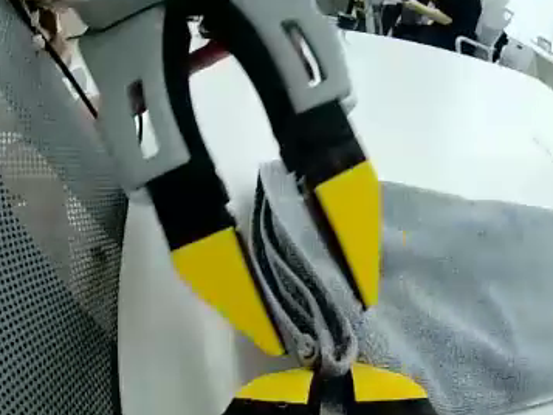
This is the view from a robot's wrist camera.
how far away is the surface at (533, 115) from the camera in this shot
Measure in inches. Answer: 19.8 inches
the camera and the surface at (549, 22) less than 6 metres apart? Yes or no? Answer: yes
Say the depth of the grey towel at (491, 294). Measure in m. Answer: 0.186 metres
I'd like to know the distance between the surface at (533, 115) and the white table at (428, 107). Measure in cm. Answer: 33.0 centimetres
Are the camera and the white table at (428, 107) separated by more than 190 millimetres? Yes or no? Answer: yes
